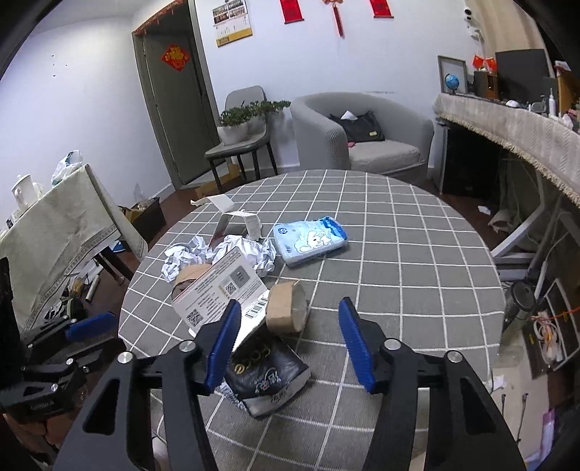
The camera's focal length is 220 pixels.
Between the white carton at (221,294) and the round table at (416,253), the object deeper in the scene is the round table.
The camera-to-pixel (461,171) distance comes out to 109.6 centimetres.
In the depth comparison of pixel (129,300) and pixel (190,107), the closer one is pixel (129,300).
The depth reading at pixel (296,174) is 44.3 centimetres.
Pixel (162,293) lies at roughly 23.5 centimetres from the camera.
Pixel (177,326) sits 19.4 centimetres from the camera.
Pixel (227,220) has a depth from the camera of 23.9 centimetres.
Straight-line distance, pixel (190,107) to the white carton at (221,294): 276.9 centimetres.
